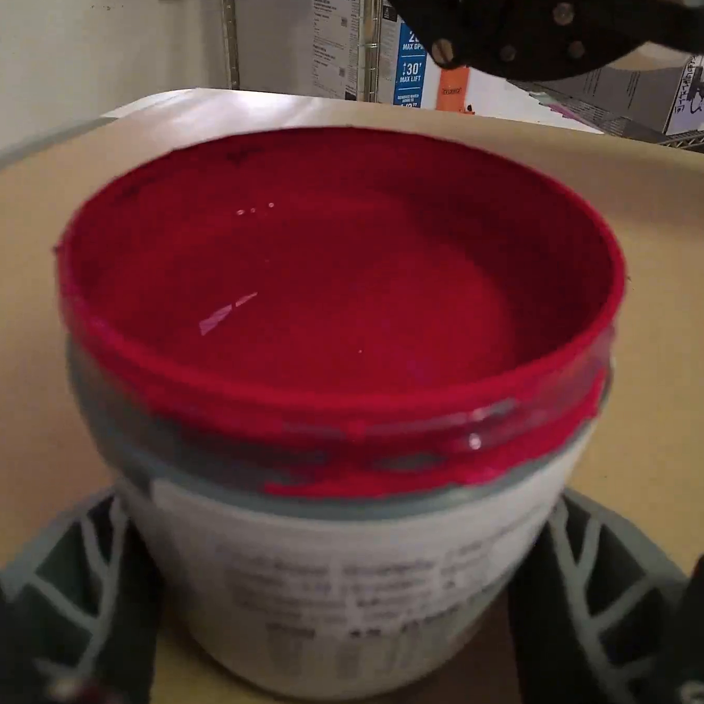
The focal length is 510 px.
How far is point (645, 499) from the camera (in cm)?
12.2
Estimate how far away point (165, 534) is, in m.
0.066
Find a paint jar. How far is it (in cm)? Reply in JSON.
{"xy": [350, 508], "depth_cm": 5.4}
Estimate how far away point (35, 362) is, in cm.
15.2
